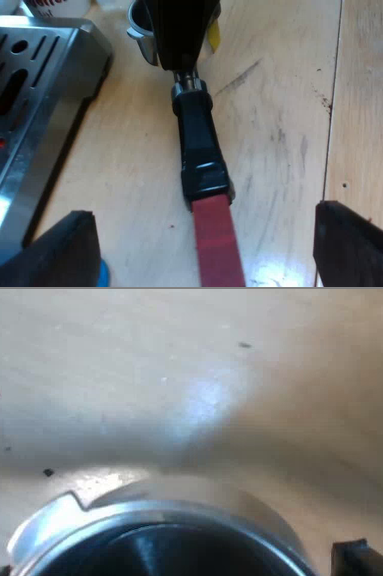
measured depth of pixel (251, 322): 23.3 cm
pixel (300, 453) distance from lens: 23.6 cm
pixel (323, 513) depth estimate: 23.7 cm
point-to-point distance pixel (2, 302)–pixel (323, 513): 15.0 cm
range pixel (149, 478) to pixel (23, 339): 7.5 cm
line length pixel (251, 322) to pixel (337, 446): 5.6 cm
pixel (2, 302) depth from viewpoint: 24.7 cm
